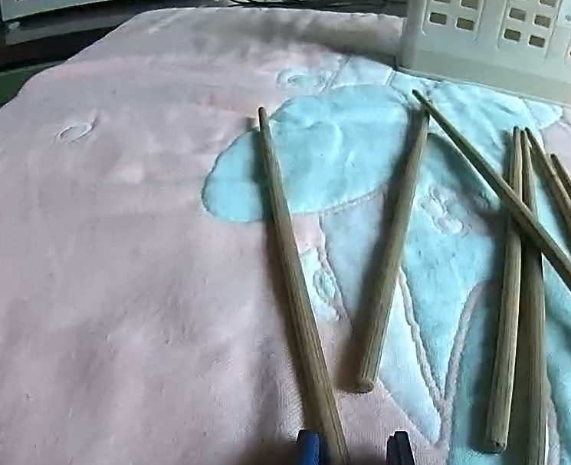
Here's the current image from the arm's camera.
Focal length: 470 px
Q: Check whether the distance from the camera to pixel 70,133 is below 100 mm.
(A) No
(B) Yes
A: A
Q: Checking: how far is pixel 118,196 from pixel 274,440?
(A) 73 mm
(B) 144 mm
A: B
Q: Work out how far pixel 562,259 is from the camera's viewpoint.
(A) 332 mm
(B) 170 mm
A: B
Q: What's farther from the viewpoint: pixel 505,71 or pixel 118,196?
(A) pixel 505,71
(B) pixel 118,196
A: A
